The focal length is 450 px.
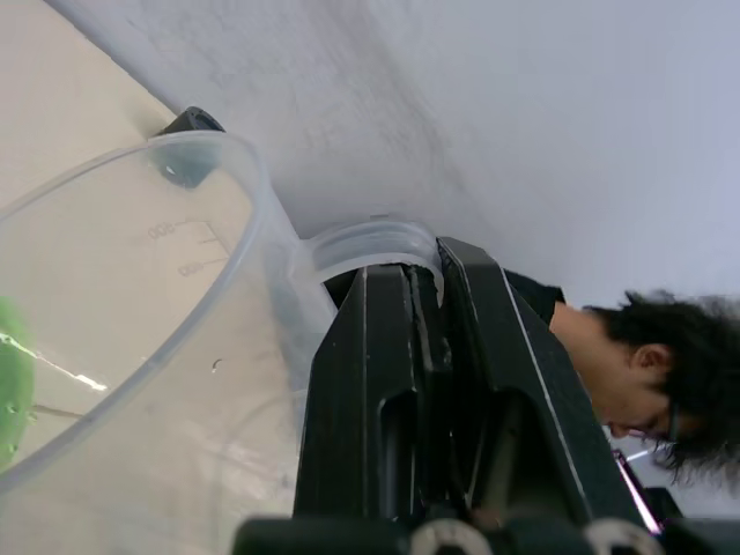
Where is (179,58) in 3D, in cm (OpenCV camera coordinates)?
(-20.9, -23.8, 49.6)

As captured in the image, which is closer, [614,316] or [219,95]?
[219,95]

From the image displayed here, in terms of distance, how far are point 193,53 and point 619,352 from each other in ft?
2.36

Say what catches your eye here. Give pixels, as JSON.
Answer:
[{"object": "cup", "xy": [127, 301]}]

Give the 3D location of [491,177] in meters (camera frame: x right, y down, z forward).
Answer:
(0.189, -0.150, 0.702)

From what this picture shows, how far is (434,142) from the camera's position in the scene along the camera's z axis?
640mm

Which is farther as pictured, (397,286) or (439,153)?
(439,153)

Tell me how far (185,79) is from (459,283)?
1.772ft

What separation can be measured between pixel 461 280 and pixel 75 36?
517 mm

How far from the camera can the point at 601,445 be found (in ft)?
0.20

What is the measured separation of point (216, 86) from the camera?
52.5 centimetres

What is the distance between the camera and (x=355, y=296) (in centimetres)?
7.1

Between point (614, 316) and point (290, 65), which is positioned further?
point (614, 316)

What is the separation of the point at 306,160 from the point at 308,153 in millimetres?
12

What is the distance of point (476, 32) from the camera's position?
539 millimetres

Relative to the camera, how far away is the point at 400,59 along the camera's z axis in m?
0.55

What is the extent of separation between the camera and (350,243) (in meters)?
0.09

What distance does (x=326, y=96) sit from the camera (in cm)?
56.2
